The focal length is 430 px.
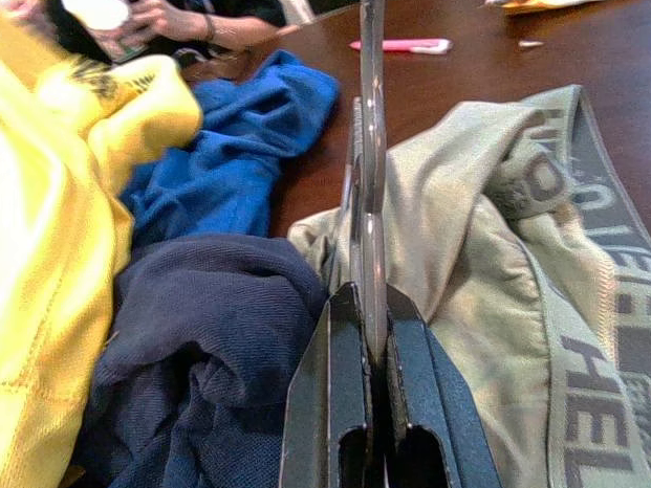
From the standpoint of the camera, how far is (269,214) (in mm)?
288

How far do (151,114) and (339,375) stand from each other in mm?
274

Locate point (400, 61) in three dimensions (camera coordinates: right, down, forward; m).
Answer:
(0.067, -0.163, 0.376)

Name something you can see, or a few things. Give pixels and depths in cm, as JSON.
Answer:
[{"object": "green garment", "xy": [487, 265], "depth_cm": 14.6}]

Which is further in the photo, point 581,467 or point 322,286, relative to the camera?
point 322,286

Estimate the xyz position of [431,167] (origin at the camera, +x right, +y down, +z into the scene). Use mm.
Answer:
(44, -32, 177)

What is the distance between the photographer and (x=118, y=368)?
149mm

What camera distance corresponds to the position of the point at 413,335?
0.079 metres

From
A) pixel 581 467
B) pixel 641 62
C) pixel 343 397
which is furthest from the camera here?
pixel 641 62

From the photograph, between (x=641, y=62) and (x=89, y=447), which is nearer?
(x=89, y=447)

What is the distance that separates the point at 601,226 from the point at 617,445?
0.302 ft

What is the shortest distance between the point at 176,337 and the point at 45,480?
65 mm

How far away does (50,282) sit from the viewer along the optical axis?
6.74 inches

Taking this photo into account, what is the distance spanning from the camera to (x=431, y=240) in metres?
0.155

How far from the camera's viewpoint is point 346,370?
0.241ft

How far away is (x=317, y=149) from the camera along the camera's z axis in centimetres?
32.5

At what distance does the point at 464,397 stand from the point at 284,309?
0.094m

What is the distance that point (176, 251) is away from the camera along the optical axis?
0.603ft
